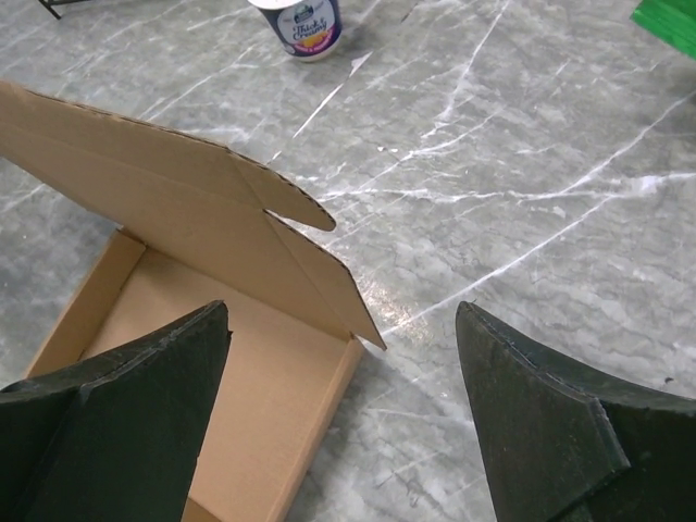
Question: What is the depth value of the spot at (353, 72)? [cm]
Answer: The spot at (353, 72) sits about 35.4 cm away.

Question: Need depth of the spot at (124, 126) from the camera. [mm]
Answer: The depth is 131 mm.

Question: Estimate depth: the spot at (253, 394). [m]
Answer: I'd estimate 0.276 m.

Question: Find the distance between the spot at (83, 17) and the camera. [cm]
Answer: I'd say 47.9 cm.

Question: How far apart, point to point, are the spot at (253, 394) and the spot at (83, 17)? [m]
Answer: They're about 0.479 m apart.

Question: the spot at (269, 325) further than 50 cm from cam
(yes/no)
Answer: no

